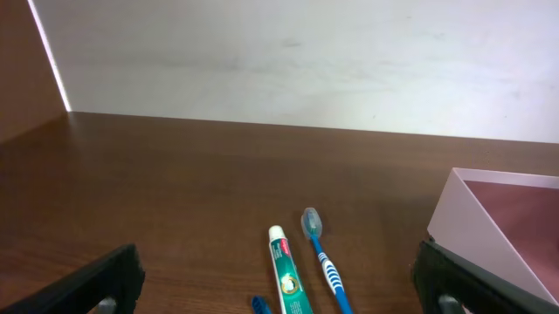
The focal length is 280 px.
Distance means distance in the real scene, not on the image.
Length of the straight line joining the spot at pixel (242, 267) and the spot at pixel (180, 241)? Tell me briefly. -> Roughly 8.3 centimeters in a straight line.
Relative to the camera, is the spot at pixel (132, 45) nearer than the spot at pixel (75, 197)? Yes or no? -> no
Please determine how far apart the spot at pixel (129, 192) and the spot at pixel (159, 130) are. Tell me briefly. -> About 21.7 centimeters, straight-line.
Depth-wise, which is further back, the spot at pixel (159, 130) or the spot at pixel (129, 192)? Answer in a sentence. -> The spot at pixel (159, 130) is further away.
